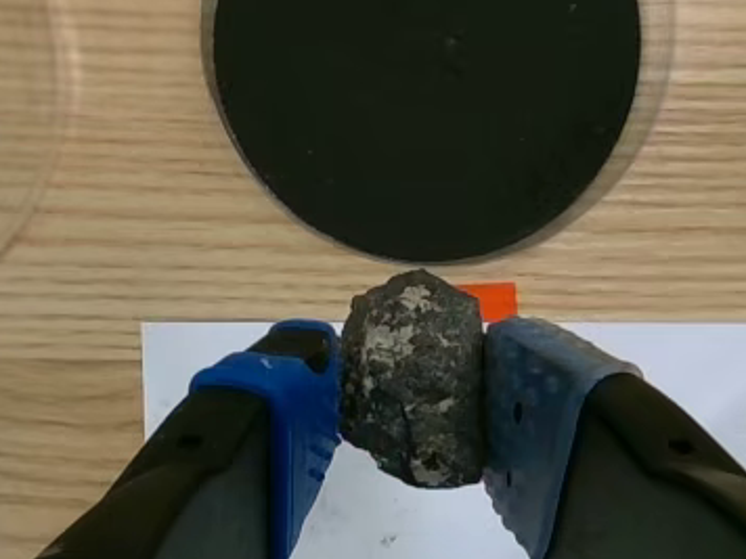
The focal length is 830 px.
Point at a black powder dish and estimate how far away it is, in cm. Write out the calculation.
Location: (430, 45)
Edges: (210, 73), (640, 35)
Size in pixels = sqrt((640 - 210)^2 + (73 - 35)^2) = 432 px
Actual size: about 8.5 cm
Depth = focal length * actual size / size in pixels = 830 * 8.5 / 432 = 16.3 cm
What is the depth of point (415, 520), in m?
0.175
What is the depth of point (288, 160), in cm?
16.3
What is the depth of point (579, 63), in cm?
16.3
